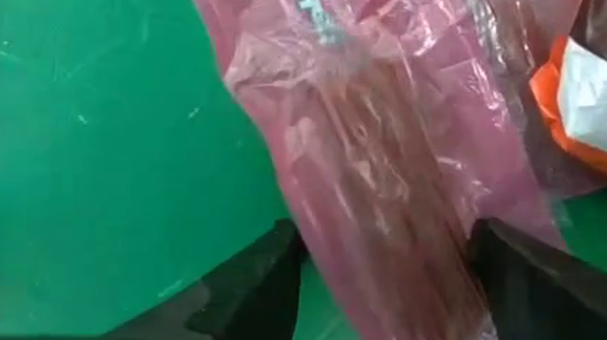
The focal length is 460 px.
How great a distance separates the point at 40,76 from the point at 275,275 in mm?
80

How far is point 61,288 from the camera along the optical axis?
0.121m

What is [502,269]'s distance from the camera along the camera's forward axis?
0.292 feet

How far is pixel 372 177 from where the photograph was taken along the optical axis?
0.096 m

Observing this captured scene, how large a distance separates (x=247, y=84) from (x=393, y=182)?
3.7cm

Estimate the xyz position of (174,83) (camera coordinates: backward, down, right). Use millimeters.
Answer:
(-112, -21, -30)

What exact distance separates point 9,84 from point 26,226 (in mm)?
35

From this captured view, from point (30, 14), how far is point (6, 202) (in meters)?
0.046

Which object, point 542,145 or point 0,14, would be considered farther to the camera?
point 0,14

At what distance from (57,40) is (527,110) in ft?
0.362

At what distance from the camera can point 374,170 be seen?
3.78 inches

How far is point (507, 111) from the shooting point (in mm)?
94

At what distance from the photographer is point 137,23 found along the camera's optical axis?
0.112 metres

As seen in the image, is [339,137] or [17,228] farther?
[17,228]

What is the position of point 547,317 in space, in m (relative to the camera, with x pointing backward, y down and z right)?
(-0.072, 0.024, 0.040)

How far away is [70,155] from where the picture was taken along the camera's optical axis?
0.386 ft

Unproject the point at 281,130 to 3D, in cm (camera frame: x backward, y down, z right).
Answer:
(-9.8, -0.8, -0.4)

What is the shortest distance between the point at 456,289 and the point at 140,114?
0.084 meters

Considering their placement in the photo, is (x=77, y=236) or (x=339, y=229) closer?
(x=339, y=229)

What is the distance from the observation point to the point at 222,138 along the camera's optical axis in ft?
0.365

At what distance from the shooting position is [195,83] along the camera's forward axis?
11.1cm
